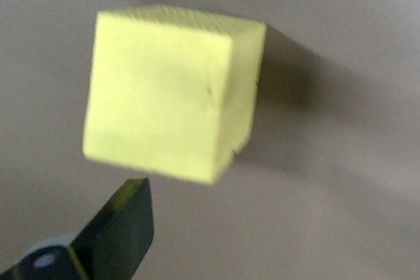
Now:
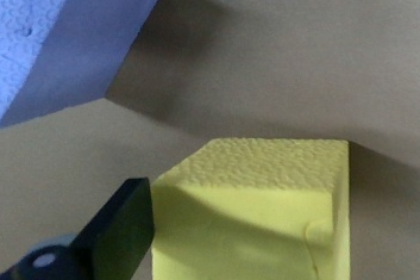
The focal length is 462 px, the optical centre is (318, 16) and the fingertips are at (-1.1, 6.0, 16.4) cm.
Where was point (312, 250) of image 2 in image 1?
[211, 78]
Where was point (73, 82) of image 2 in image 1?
out of view
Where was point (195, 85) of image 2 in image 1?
out of view
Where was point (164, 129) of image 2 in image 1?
out of view
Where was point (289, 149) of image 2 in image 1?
[215, 17]
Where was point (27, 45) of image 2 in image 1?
out of view
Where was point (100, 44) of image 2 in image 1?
out of view
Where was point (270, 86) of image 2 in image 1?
out of view
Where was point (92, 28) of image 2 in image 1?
out of view
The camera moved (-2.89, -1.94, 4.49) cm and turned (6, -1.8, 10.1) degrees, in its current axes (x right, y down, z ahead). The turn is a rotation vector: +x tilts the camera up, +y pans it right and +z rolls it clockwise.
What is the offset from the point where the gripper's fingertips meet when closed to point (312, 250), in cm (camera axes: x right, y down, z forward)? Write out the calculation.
In image 1: (211, 78)
Lens distortion: small
Corrected for the turn = (211, 78) rotated by (-6, 1.8, -10.1) degrees = (241, 144)
Disparity in y = 144 - 250 = -106 px
Pixels from centre = 144 - 16 = 128 px
Depth = (focal length × move down - pixels from centre × move ahead) / disparity = (462 × (-1.94) - 128 × 4.49) / (-106) = (-896.28 - 574.72) / (-106) = -1471 / (-106) = 13.9 cm
Right of the camera = (x - centre x) × depth / focal length = (312 - 318) × 13.9 / 462 = -0.2 cm
Down from the camera = (y - centre y) × depth / focal length = (250 - 16) × 13.9 / 462 = 7.0 cm
From the fingertips = (right, down, depth) - fingertips = (-0.2, 7.0, 13.9) - (-1.1, 6.0, 16.4) = (0.9, 1.0, -2.5) cm
Would the fingertips close on that exact spot? maybe
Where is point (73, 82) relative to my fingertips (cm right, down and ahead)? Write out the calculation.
In image 1: out of view, so can't triangulate
Depth by eye ≈ 17.9 cm
Right of the camera = (x - centre x) × depth / focal length = (73 - 318) × 17.9 / 462 = -9.5 cm
Down from the camera = (y - centre y) × depth / focal length = (82 - 16) × 17.9 / 462 = 2.6 cm
From the fingertips = (right, down, depth) - fingertips = (-9.5, 2.6, 17.9) - (-1.1, 6.0, 16.4) = (-8.4, -3.4, 1.5) cm
Would the fingertips close on that exact spot? no
